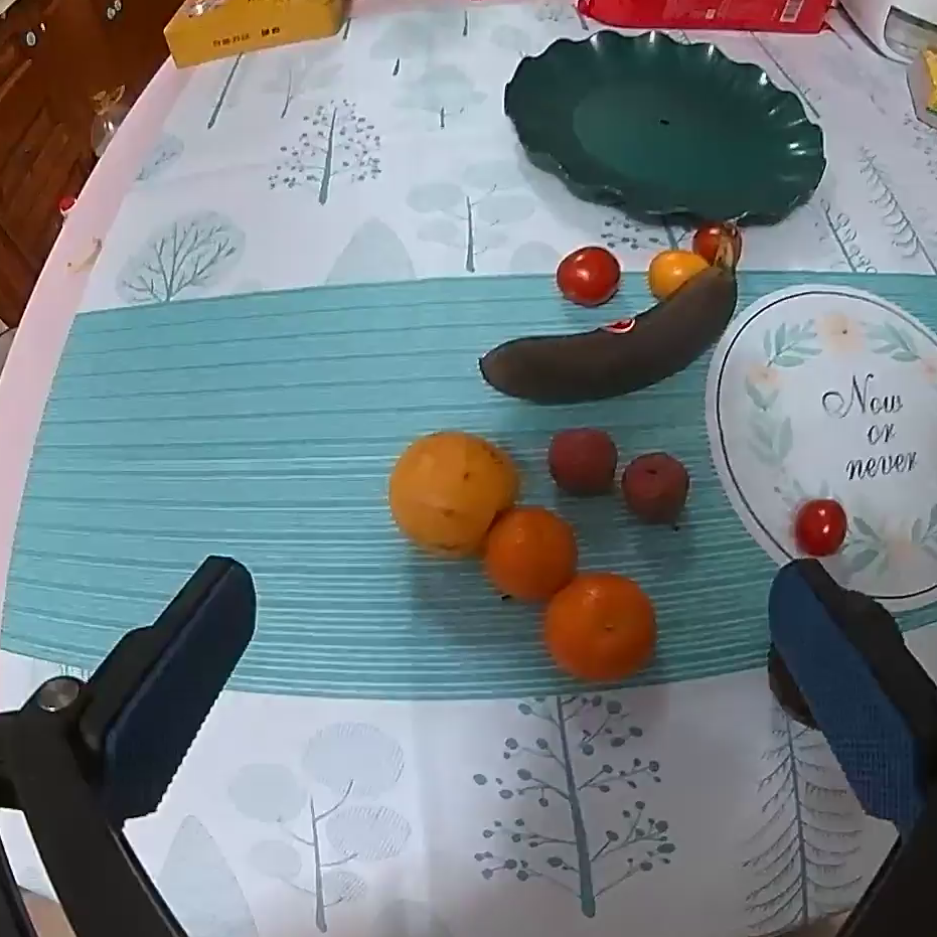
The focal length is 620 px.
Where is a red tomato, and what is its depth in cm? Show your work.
Location: (589, 277)
Opposite edges: (560, 291), (617, 262)
Span in the image = √((617 − 560)² + (291 − 262)²) = 64 px
Real span ≈ 3.6 cm
Depth = focal length × real span / span in the image = 620 × 3.6 / 64 = 34.9 cm
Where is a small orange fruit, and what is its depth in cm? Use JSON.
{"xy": [600, 618], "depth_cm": 22.4}
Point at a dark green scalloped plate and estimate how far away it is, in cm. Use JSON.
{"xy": [656, 127], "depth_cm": 42.3}
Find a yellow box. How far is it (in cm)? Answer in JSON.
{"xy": [293, 4], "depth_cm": 48.4}
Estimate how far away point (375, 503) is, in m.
0.286
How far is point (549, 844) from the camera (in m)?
0.206
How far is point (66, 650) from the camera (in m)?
0.240
